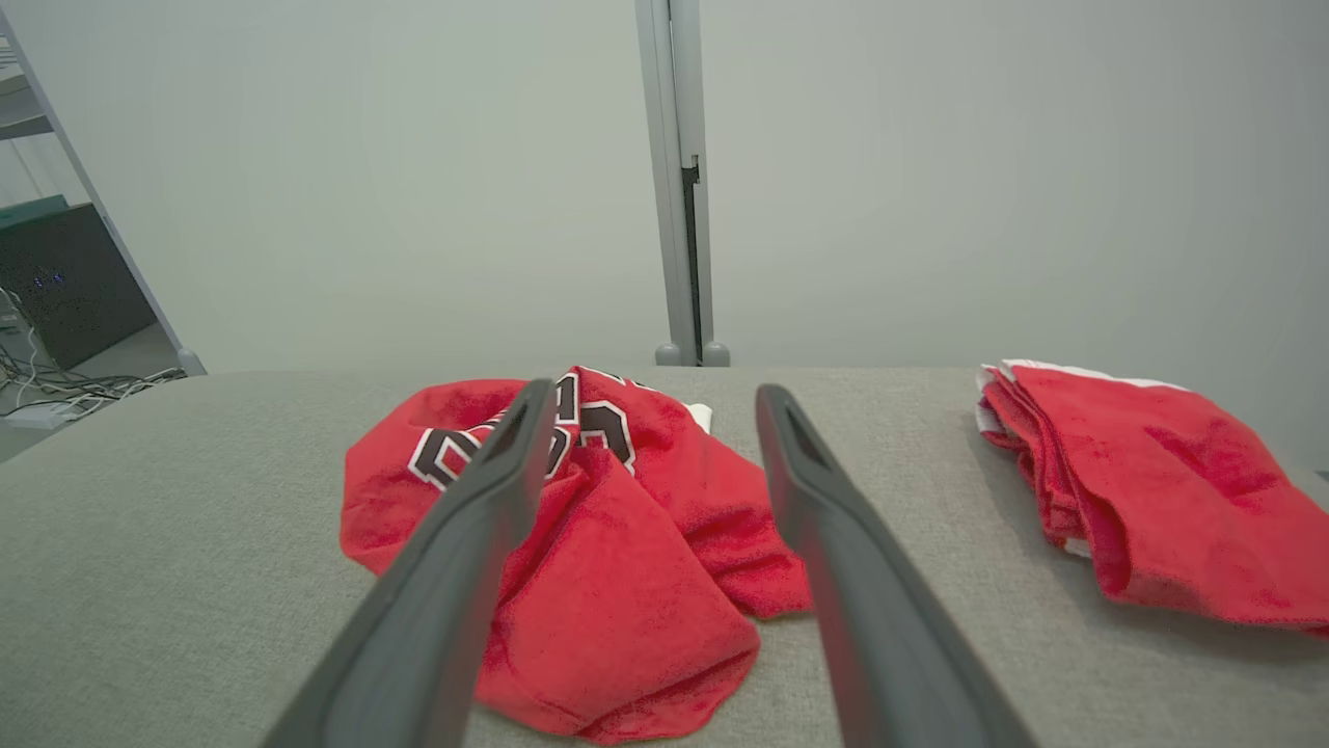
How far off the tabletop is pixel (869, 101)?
18.1cm

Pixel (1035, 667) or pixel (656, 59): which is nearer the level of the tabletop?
pixel (1035, 667)

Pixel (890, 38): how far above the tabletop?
23.8cm

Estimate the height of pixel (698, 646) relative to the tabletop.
3.0cm

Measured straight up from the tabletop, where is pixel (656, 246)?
2.9cm

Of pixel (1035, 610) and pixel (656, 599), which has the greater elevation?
pixel (656, 599)

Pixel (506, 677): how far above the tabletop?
2.7cm

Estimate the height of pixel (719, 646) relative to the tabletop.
2.8cm

